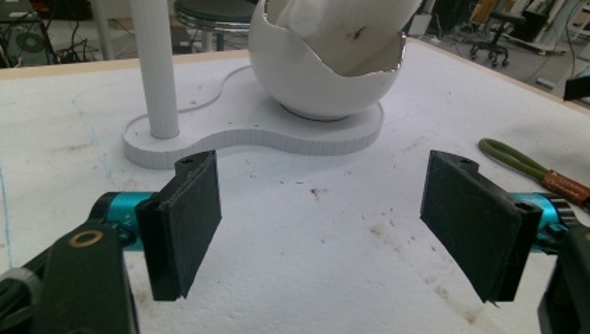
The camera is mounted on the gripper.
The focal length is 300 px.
distance from camera to the white base plate near (209, 139):
0.235 m
deeper object, the white upright post near (156, 63) vs the cracked-open white shell-shaped bowl near (327, 84):
the cracked-open white shell-shaped bowl
the spot at pixel (267, 117) depth (from camera):
0.268 m
the spot at pixel (32, 164) vs the spot at pixel (497, 70) farther:
the spot at pixel (497, 70)
the spot at pixel (508, 252) depth estimate:
0.070 m
